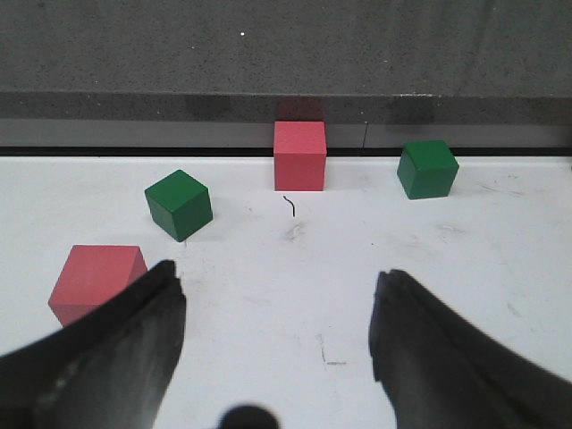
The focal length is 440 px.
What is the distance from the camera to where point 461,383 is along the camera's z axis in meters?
0.07

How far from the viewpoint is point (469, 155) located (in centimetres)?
58.1

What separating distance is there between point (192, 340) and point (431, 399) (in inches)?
13.45

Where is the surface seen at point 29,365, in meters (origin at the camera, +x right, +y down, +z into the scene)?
(-0.039, 0.026, 0.066)

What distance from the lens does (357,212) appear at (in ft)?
1.66

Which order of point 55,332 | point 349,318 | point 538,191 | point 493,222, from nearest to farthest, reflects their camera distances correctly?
point 55,332 → point 349,318 → point 493,222 → point 538,191

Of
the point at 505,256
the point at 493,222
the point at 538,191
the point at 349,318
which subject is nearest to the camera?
the point at 349,318

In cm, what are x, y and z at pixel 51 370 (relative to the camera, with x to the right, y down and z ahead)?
(-3.5, 2.6, 6.5)

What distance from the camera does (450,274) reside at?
44.7 cm

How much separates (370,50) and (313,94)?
0.13 meters

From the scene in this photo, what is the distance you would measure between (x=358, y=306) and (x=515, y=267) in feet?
0.56

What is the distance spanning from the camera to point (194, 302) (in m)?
0.42

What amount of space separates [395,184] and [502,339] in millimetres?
209

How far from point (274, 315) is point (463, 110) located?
326mm

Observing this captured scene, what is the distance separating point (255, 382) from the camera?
0.37m

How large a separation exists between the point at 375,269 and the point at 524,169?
0.26 meters

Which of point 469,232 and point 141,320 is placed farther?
point 469,232

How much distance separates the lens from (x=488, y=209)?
1.679ft

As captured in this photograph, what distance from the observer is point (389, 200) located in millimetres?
521

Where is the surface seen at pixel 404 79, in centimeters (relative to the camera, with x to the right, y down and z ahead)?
(14.2, -14.0, 53.3)

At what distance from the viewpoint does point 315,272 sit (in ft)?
1.47

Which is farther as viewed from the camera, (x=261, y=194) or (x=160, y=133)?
(x=160, y=133)
